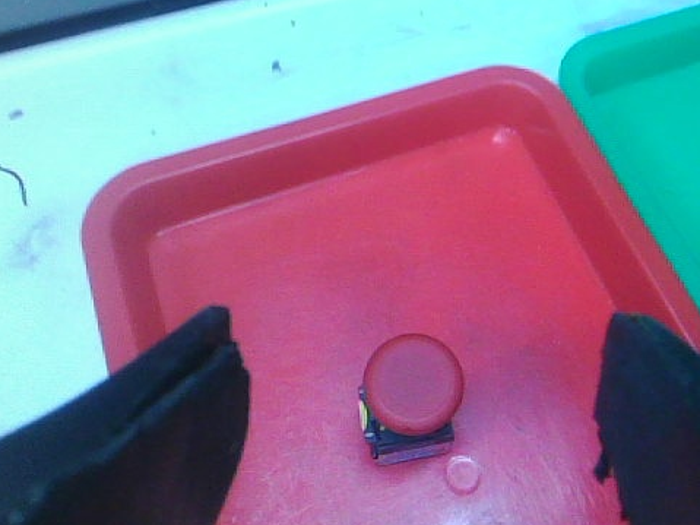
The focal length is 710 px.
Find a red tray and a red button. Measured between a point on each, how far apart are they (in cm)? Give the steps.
Red tray: pixel (455, 211), depth ≈ 39.4 cm
Red button: pixel (412, 379), depth ≈ 27.0 cm
Offset in the image plane ≈ 6.4 cm
Depth offset = 39.4 - 27.0 = 12.4 cm
Total distance = sqrt(offset in the image plane^2 + depth offset^2) = sqrt(6.4^2 + 12.4^2) = 14.0 cm
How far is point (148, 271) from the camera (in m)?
0.360
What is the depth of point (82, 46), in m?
0.435
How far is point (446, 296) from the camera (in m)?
0.368
